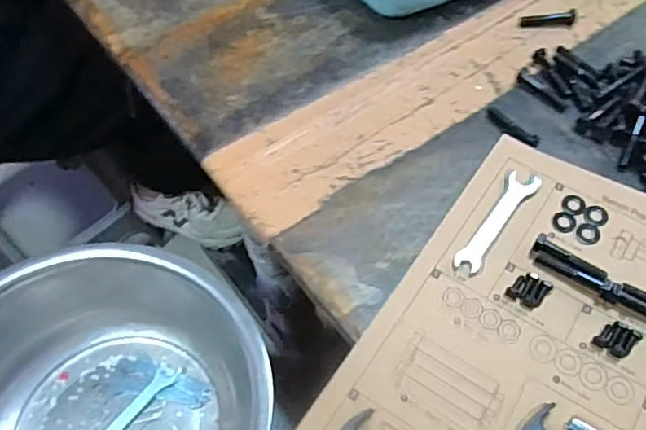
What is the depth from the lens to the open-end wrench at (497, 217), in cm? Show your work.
Edge pixels: (536, 175), (465, 272)
Actual size parallel to the image plane ≈ 9.8 cm
Apparent size = sqrt((536 - 465)^2 + (272 - 175)^2) = 120 px
Focal length ≈ 550 px
Depth = focal length * actual size / apparent size = 550 * 9.8 / 120 = 44.9 cm
